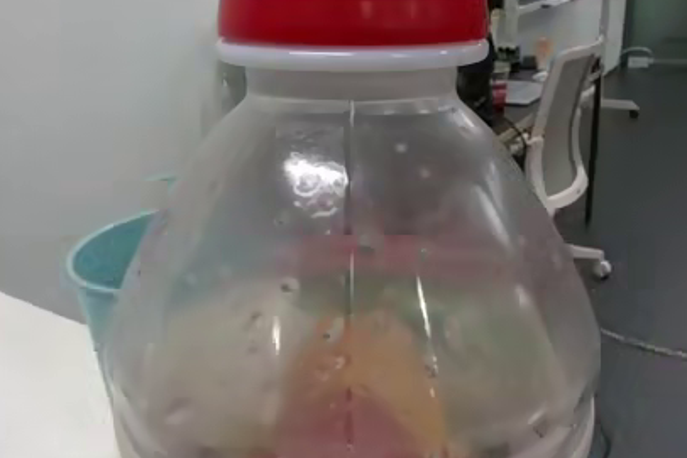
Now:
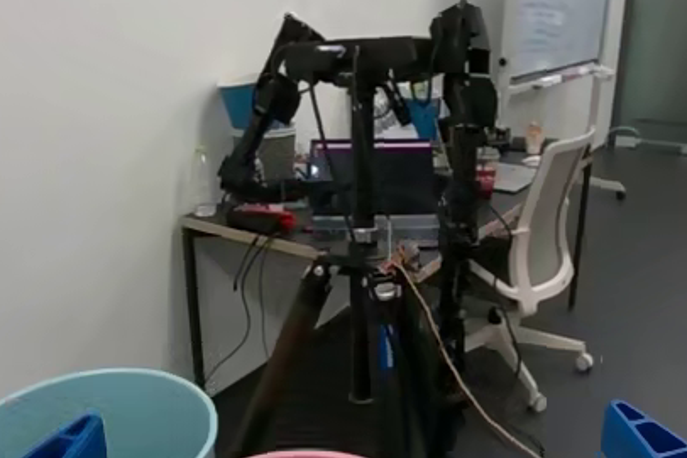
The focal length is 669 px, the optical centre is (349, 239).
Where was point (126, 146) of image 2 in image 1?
[150, 78]
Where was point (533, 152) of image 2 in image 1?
[543, 68]
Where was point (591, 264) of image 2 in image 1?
[606, 182]
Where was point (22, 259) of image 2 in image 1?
[64, 190]
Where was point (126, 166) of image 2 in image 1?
[151, 98]
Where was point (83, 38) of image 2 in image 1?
out of view
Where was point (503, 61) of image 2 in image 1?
out of view
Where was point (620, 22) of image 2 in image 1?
out of view
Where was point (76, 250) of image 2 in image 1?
[113, 181]
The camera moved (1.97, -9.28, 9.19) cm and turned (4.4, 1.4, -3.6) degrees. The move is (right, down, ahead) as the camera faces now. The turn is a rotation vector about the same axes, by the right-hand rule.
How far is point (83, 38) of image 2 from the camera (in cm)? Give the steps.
Match in image 1: out of view, so can't triangulate
Depth ≈ 160.9 cm
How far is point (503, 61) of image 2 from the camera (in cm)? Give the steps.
Match in image 1: out of view, so can't triangulate
Depth ≈ 317.7 cm
